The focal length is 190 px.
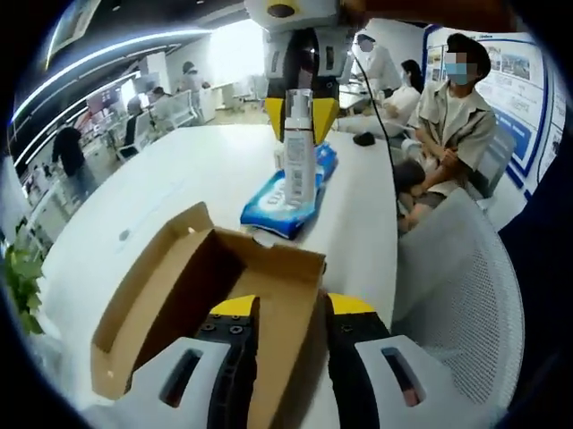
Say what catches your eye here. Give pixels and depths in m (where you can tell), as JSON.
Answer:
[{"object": "bottle", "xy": [299, 151], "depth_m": 0.174}, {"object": "white mesh chair", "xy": [457, 286]}, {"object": "seated person", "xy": [452, 116]}]

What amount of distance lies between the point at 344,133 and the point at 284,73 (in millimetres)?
597

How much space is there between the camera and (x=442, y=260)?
0.687 feet

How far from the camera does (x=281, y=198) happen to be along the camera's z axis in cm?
35.8

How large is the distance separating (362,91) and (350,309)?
7.129 ft

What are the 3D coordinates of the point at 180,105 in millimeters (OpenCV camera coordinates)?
(-1745, -1652, 2187)

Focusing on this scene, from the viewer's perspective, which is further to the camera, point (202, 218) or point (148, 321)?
point (202, 218)

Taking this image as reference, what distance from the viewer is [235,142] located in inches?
26.00

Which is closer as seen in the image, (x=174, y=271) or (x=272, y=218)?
(x=174, y=271)

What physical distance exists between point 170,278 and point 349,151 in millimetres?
581

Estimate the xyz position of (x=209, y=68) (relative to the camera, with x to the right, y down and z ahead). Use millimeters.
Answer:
(-2178, -3732, 3446)

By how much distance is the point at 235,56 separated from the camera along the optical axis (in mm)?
3310

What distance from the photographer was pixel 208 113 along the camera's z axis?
3458 millimetres

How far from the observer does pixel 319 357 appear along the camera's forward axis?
0.632 feet

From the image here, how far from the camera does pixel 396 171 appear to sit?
0.841 meters

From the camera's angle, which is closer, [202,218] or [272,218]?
[202,218]

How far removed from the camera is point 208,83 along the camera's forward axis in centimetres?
344.4

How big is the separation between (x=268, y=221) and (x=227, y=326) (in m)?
0.250
